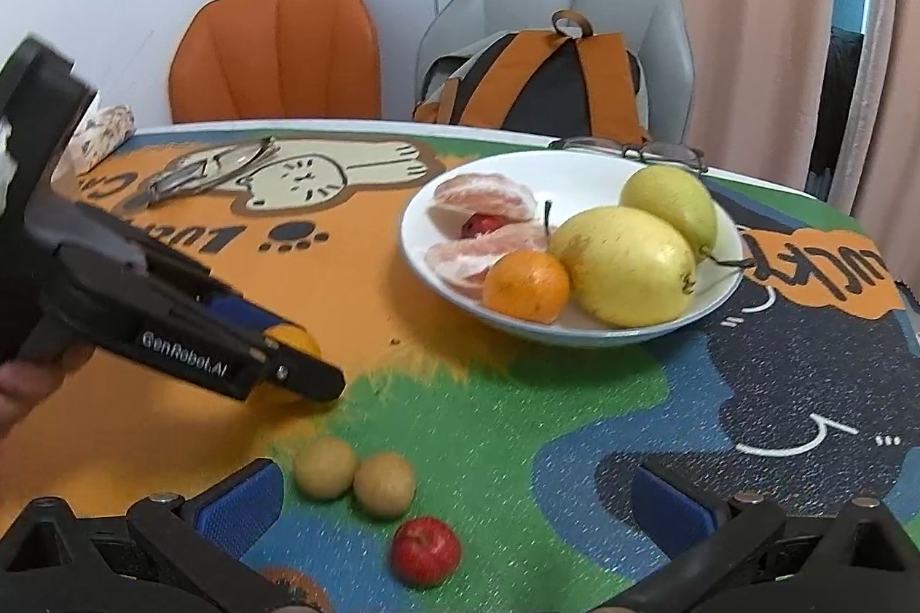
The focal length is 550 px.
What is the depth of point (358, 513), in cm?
21.8
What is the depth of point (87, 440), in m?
0.248
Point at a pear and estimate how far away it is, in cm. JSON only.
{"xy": [631, 269], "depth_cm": 24.6}
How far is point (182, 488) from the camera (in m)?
0.226
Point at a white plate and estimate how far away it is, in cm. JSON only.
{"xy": [571, 180], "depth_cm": 37.9}
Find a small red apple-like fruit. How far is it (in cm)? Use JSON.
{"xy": [425, 547], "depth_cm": 18.4}
